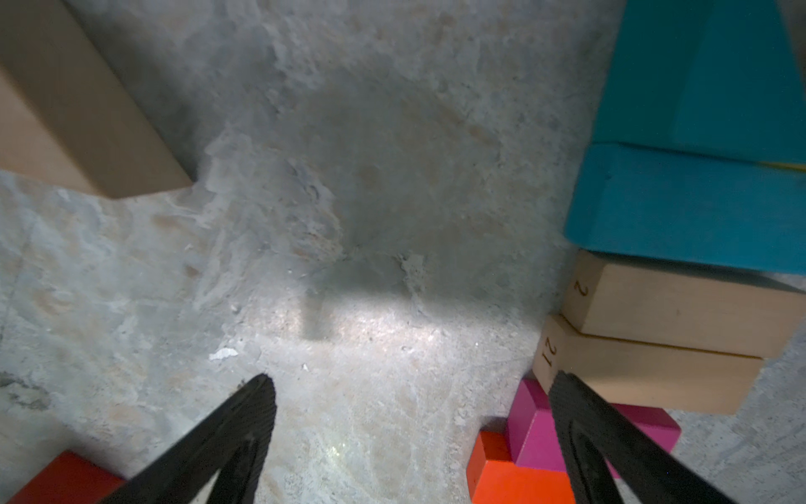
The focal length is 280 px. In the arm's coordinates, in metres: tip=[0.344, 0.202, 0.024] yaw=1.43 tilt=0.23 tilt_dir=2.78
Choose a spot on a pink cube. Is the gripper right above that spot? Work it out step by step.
Pink cube: pixel (533, 443)
Spot straight below the gripper: (409, 367)
Gap right in the picture: about 0.049 m
Gap up in the picture: about -0.024 m
Picture right, in the arm's axes = (cos(yaw), sin(yaw)) = (cos(1.43), sin(1.43)) = (0.140, 0.990)
Picture up, in the arm's axes = (-sin(yaw), cos(yaw)) = (-0.990, 0.140)
Move = gap right * picture right + gap up * picture up = 0.049 * (0.140, 0.990) + (-0.024) * (-0.990, 0.140) = (0.031, 0.045) m
New position = tip + move = (0.344, 0.202) + (0.031, 0.045) = (0.375, 0.247) m
Length of the move = sqrt(0.031^2 + 0.045^2) = 0.055 m
Lined up (within 0.02 m)? 0.055 >= 0.02, so no
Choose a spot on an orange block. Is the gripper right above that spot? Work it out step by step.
Orange block: pixel (499, 481)
Spot straight below the gripper: (409, 367)
Gap right in the picture: about 0.039 m
Gap up in the picture: about -0.046 m
Picture right, in the arm's axes = (cos(yaw), sin(yaw)) = (cos(1.43), sin(1.43)) = (0.140, 0.990)
Picture up, in the arm's axes = (-sin(yaw), cos(yaw)) = (-0.990, 0.140)
Move = gap right * picture right + gap up * picture up = 0.039 * (0.140, 0.990) + (-0.046) * (-0.990, 0.140) = (0.051, 0.032) m
New position = tip + move = (0.344, 0.202) + (0.051, 0.032) = (0.395, 0.234) m
Length of the move = sqrt(0.051^2 + 0.032^2) = 0.060 m
Lined up (within 0.02 m)? 0.060 >= 0.02, so no
